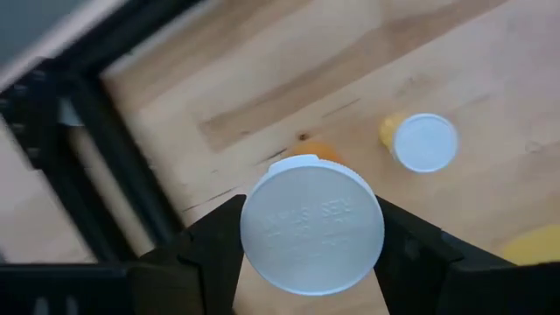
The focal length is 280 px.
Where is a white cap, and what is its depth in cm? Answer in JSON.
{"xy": [313, 227], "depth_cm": 9.4}
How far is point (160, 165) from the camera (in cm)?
22.6
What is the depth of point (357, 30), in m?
0.183
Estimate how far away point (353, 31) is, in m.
0.184
